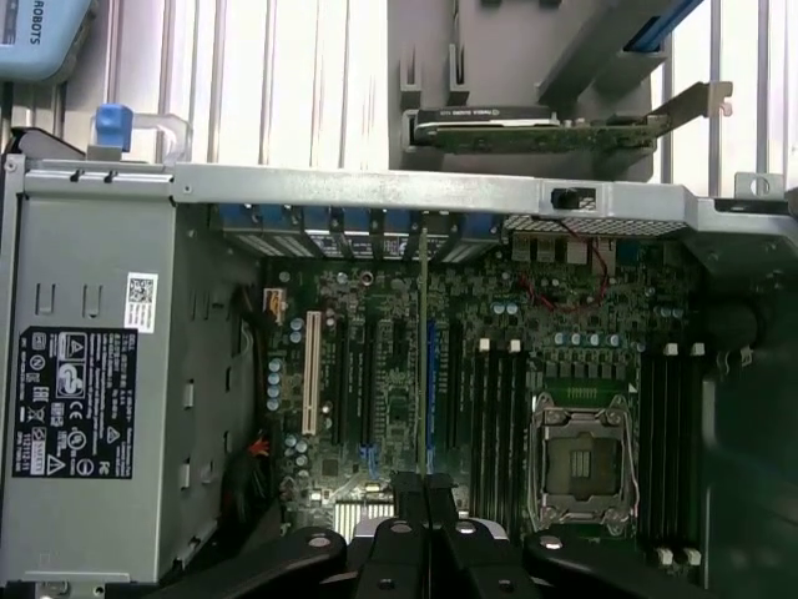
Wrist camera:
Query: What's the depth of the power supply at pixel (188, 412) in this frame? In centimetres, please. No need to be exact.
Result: Roughly 24 centimetres.
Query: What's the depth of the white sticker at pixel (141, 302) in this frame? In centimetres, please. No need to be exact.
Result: Roughly 21 centimetres.
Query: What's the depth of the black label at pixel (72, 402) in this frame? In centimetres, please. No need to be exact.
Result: Roughly 21 centimetres.
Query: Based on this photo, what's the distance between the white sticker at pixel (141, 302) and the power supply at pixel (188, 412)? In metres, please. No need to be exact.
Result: Roughly 0.06 metres.
